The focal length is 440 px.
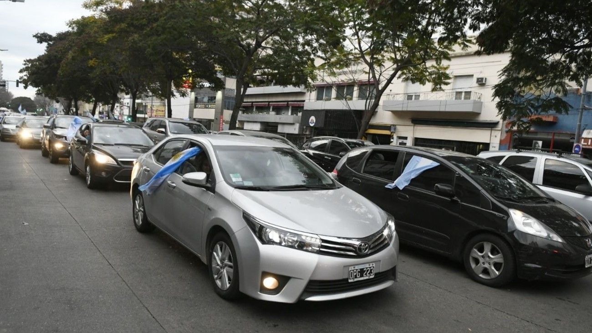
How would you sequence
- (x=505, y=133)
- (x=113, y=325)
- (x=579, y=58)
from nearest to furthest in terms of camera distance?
(x=113, y=325)
(x=579, y=58)
(x=505, y=133)

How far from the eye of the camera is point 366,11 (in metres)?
14.6

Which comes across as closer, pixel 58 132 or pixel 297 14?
pixel 58 132

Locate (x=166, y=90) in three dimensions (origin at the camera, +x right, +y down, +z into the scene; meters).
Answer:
(-10.52, -6.19, 35.50)

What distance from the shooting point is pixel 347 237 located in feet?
12.1

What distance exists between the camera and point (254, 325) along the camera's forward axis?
3.61 meters

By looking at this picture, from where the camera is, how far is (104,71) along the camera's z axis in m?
33.0

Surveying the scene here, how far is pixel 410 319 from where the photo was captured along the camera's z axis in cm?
392

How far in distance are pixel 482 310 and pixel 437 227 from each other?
148 cm

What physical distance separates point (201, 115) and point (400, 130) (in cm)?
3944

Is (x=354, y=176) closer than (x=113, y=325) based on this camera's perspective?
No

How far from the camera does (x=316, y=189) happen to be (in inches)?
185

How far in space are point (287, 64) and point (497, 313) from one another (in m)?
16.1

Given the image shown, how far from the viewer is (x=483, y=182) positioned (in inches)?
216

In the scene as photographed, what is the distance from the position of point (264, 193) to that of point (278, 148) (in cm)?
126

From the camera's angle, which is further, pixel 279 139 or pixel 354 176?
pixel 279 139

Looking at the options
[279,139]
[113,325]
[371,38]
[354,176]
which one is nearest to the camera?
[113,325]

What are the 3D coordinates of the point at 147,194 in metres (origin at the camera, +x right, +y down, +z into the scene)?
(-2.00, 0.37, 5.87)

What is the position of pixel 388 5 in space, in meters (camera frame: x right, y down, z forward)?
(1.84, -3.18, 8.66)

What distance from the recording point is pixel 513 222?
4895mm

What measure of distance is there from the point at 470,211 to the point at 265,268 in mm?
2928

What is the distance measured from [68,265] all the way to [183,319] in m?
1.89

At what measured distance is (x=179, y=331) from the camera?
3426mm
